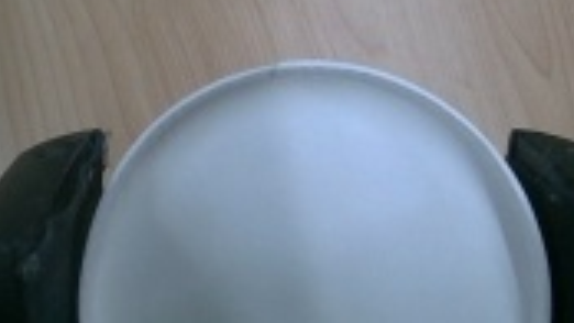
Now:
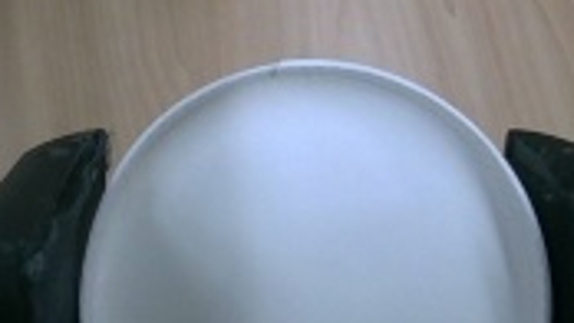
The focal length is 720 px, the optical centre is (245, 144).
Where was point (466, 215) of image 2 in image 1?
moved
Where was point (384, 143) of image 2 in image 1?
moved
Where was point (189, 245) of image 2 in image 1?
moved
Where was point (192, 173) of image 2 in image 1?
moved
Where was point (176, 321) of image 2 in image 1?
moved
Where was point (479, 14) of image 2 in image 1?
out of view
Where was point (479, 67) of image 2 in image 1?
out of view
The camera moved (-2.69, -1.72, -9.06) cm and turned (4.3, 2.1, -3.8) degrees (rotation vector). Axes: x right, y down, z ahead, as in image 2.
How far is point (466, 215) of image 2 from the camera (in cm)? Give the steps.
Match in image 1: it moved, so can't triangulate
Estimated depth ≈ 8.3 cm
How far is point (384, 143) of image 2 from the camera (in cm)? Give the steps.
Match in image 1: it moved, so can't triangulate
Estimated depth ≈ 8.4 cm
